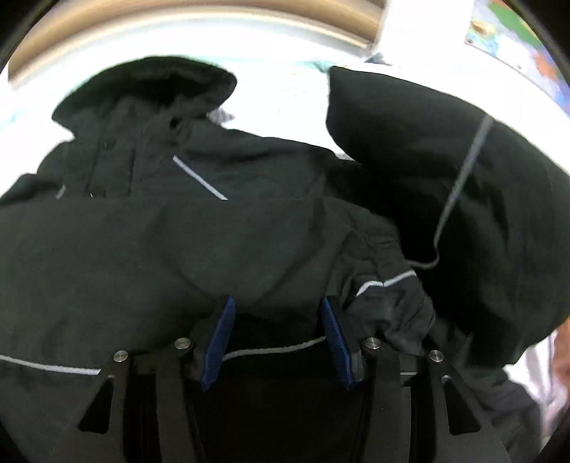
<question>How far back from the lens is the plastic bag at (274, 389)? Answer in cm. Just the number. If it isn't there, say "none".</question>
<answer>none</answer>
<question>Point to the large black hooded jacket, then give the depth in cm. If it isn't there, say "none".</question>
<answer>(214, 242), 12.1 cm</answer>
